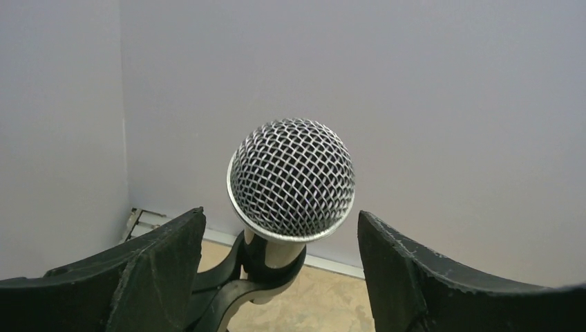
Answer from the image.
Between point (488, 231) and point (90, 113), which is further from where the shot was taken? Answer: Probably point (488, 231).
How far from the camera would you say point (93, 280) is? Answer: Around 6.6 cm.
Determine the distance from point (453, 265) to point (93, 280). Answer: Somewhere around 9.1 cm.
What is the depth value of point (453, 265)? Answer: I'd say 8.3 cm.
